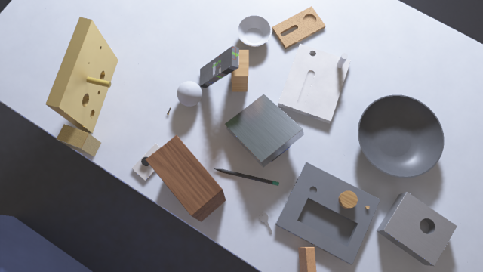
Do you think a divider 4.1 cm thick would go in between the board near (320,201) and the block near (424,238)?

no

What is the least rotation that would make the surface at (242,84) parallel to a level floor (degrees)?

about 90°

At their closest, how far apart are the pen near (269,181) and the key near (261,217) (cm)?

about 6.3 cm

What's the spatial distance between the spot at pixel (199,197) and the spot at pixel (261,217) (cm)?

about 21.7 cm

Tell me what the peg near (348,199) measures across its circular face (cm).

about 3.6 cm

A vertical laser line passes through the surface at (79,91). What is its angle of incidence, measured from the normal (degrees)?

about 89°

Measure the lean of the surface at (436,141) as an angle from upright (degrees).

about 33°

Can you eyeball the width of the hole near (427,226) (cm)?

about 3.2 cm

